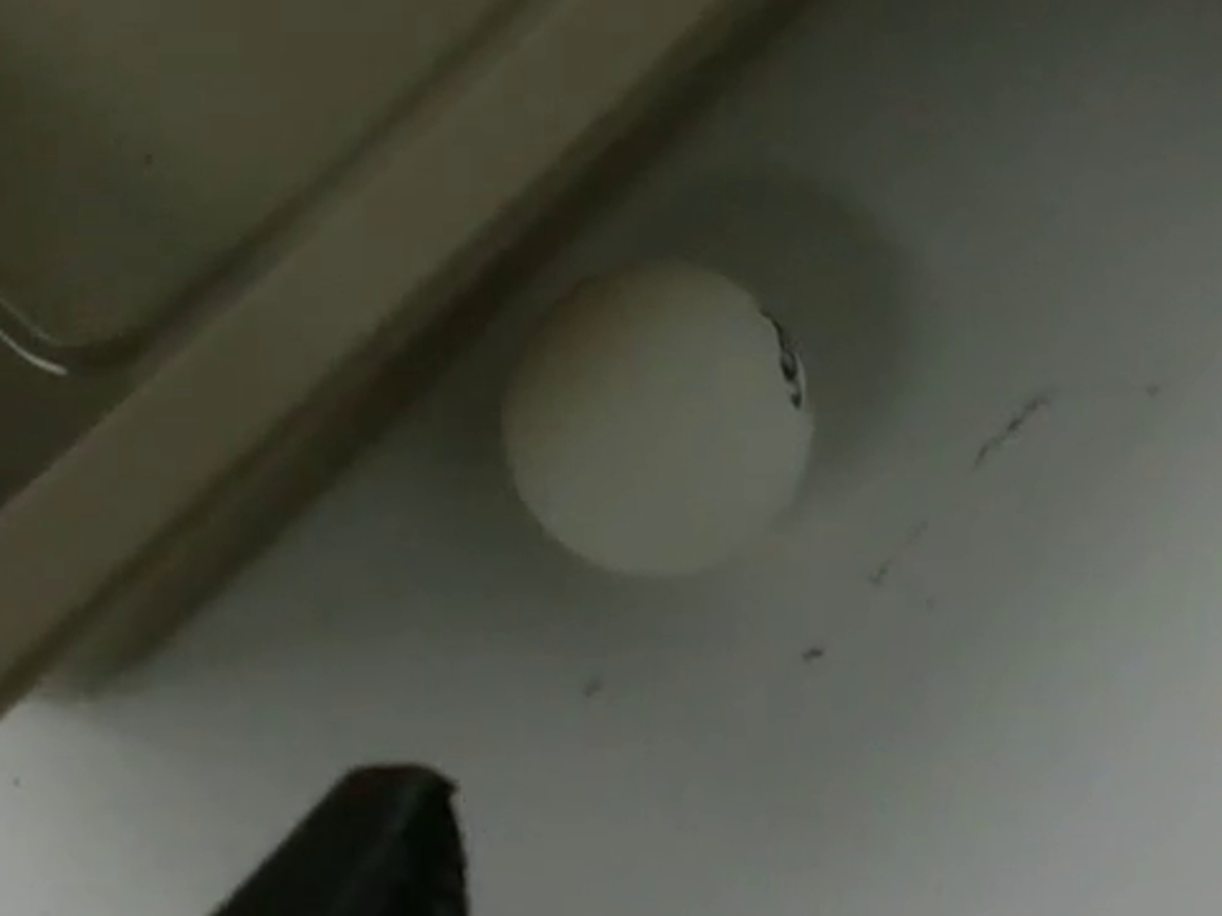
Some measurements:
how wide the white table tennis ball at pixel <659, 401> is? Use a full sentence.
Measured across, the white table tennis ball at pixel <659, 401> comes to 3.9 centimeters.

